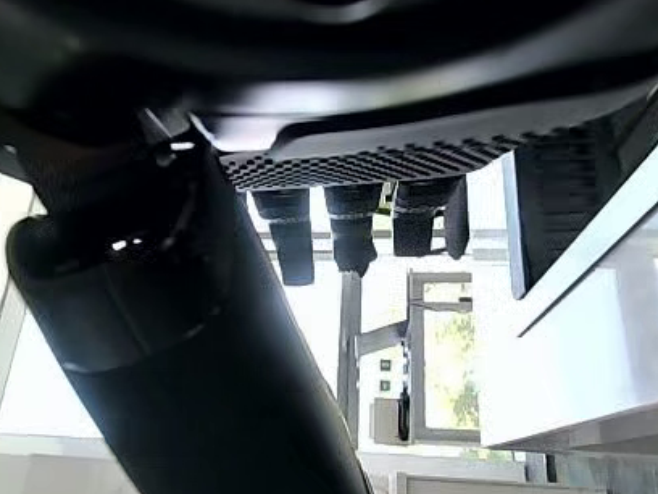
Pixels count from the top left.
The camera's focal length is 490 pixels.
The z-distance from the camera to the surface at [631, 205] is 0.27 m.
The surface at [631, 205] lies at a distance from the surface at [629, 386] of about 0.09 m.
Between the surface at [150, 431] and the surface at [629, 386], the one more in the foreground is the surface at [150, 431].
